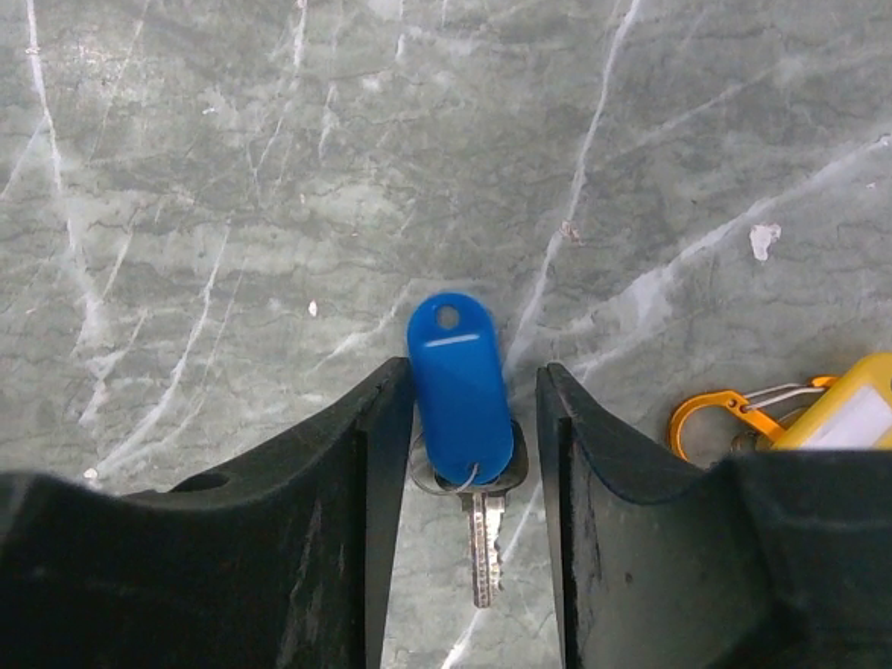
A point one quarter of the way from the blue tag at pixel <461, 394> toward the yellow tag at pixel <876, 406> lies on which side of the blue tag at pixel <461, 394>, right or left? Right
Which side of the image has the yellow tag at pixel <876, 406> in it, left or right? Right
